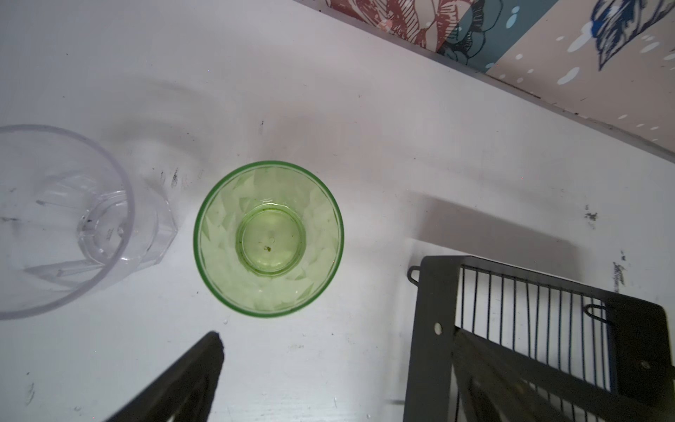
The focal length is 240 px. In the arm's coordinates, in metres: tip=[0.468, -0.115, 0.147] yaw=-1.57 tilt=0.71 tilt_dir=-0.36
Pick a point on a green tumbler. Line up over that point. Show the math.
Green tumbler: at (268, 239)
Going straight down, the gripper lands at: (292, 294)
Offset right in the picture ≈ -0.023 m
Offset up in the picture ≈ 0.047 m
Picture right, in the arm's axes = (cos(yaw), sin(yaw)) = (cos(-1.57), sin(-1.57)) = (0.001, -1.000)
Picture up, in the arm's axes = (-sin(yaw), cos(yaw)) = (1.000, 0.001)
Move = offset right × picture right + offset up × picture up = -0.023 × (0.001, -1.000) + 0.047 × (1.000, 0.001) = (0.047, 0.023) m
New position = tip + move = (0.468, -0.115) + (0.047, 0.023) = (0.515, -0.092) m
Distance to move = √(0.047² + 0.023²) = 0.052 m
Already lined up (within 0.02 m)? 0.052 ≥ 0.02, so no
